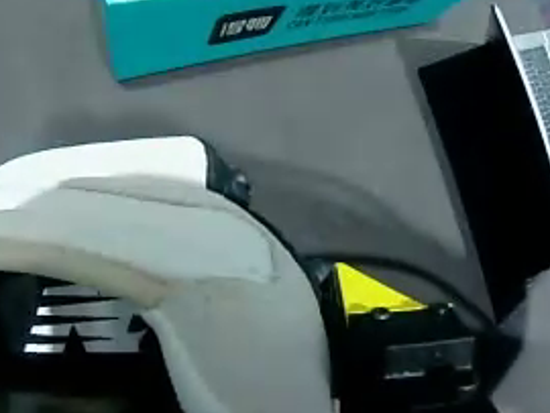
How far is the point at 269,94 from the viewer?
1.306ft

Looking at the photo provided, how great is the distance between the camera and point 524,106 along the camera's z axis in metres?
0.34

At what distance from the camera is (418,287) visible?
433 millimetres

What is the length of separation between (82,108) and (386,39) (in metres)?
0.33

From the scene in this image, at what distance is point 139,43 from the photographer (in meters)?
0.29

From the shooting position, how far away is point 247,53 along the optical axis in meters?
0.39

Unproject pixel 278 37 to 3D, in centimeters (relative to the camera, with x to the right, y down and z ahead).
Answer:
(0.2, -15.0, 36.5)

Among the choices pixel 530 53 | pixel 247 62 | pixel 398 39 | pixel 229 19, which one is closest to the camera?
pixel 229 19

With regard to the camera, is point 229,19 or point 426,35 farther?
point 426,35

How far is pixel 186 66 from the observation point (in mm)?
364

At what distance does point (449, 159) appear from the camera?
0.46m

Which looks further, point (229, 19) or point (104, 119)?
point (104, 119)

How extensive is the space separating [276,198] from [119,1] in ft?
0.74

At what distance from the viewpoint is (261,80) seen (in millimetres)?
396

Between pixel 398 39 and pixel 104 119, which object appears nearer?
pixel 104 119

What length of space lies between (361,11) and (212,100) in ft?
0.52

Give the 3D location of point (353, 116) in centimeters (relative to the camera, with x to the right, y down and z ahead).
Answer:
(7.9, -9.0, 42.4)

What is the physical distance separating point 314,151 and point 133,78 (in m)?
0.18

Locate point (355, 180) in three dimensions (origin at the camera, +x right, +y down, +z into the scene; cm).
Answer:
(7.9, -2.5, 42.0)

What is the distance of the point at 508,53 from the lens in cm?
33.2

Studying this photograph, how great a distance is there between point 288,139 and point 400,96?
0.14 metres

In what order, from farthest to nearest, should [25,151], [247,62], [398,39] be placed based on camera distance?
[398,39]
[247,62]
[25,151]

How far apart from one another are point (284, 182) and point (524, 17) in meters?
0.47
